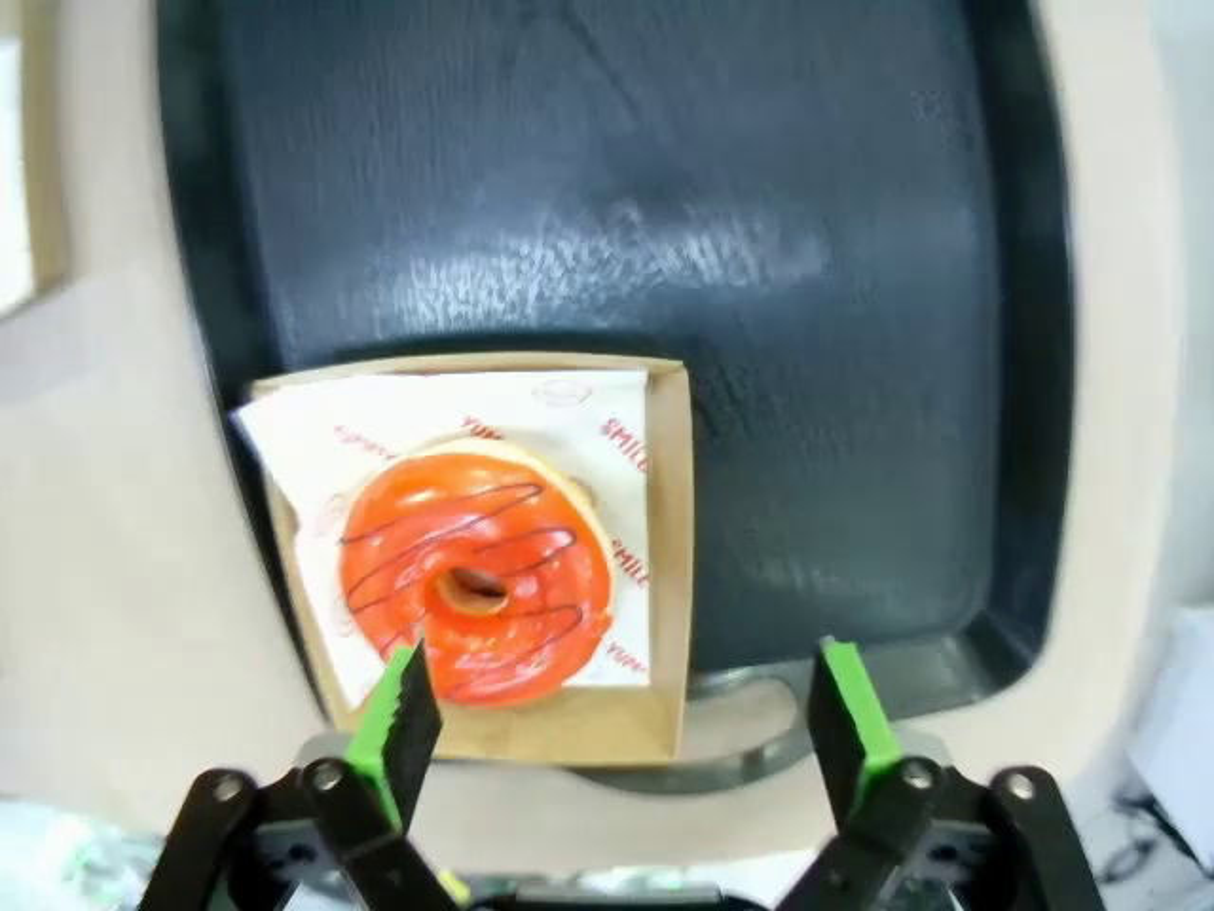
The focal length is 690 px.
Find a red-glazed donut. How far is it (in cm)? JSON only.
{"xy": [475, 551], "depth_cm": 20.3}
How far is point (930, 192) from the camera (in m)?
0.195
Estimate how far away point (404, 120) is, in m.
0.193
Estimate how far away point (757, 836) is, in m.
0.295
